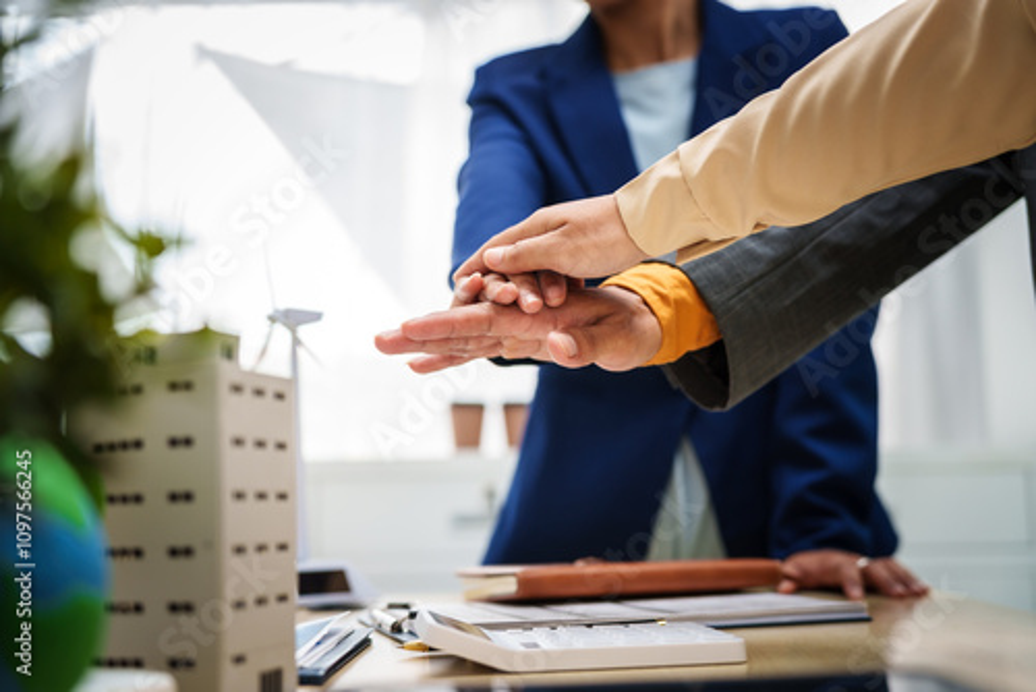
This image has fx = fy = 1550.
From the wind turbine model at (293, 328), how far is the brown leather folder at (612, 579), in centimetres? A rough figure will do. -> Around 31 cm, point to point.
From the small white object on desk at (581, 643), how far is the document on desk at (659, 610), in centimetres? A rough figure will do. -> Around 16 cm, point to point.
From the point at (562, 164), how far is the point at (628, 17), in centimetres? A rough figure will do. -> Around 15 cm, point to point.
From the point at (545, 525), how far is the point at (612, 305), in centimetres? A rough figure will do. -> Around 35 cm, point to point.
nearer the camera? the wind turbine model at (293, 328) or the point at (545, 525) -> The nearer one is the wind turbine model at (293, 328).
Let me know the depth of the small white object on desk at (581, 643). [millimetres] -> The depth is 873 mm.
